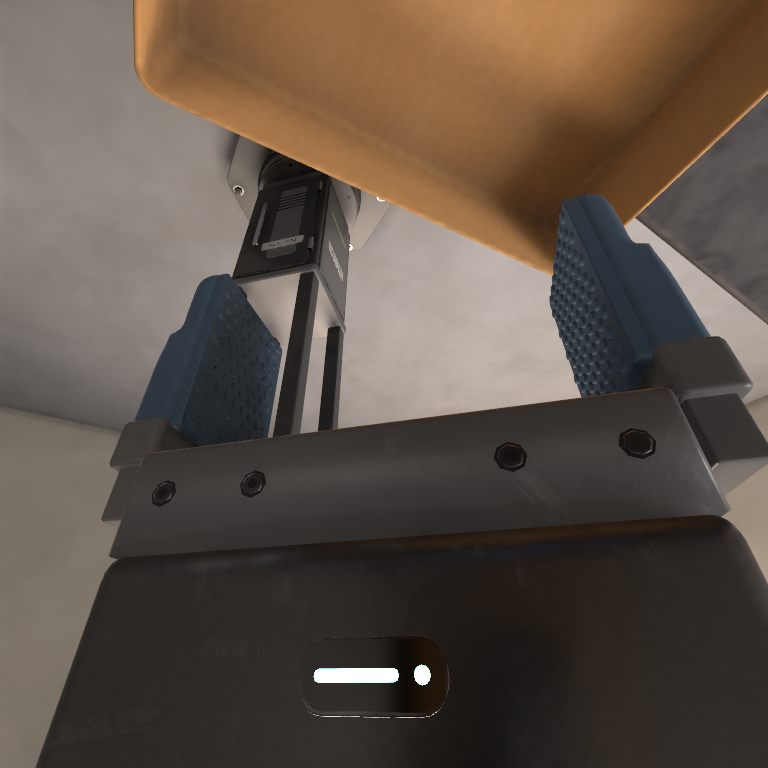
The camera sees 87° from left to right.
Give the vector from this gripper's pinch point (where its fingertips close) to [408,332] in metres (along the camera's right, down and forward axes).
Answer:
(0.086, -0.158, 1.353)

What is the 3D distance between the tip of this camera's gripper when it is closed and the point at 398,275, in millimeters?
1183

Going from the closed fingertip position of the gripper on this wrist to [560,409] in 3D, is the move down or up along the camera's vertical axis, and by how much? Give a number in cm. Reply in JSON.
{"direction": "down", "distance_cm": 3.4}

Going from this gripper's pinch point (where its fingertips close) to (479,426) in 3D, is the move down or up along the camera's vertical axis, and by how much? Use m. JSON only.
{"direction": "down", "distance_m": 0.037}

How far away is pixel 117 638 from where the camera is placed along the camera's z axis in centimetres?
6.0

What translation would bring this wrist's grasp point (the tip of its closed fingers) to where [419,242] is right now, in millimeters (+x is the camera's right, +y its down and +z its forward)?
(99, -379, 1044)

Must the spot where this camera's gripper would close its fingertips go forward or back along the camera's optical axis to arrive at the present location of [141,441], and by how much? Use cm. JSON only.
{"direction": "back", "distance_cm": 3.9}

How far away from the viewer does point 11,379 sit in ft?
5.556

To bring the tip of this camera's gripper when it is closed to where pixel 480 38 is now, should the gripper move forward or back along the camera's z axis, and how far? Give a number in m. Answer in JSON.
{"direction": "forward", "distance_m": 0.084}

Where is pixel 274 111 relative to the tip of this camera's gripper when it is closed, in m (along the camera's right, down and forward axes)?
(-0.063, -0.117, 0.091)

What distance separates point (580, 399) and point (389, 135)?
243mm

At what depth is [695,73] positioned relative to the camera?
21.9cm

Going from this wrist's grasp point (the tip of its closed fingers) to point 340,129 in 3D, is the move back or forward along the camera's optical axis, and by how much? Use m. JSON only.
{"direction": "forward", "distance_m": 0.114}

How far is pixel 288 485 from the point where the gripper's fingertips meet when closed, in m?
0.078

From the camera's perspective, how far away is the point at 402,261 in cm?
122.6

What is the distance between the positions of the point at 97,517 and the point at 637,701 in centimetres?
230.4

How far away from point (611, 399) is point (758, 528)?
2.363m

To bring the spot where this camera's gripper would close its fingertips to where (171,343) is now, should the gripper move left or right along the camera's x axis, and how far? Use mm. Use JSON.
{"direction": "left", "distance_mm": 61}

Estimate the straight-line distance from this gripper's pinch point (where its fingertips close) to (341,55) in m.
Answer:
0.173

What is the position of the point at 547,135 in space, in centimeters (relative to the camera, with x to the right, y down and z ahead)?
(10.1, -15.3, 25.0)
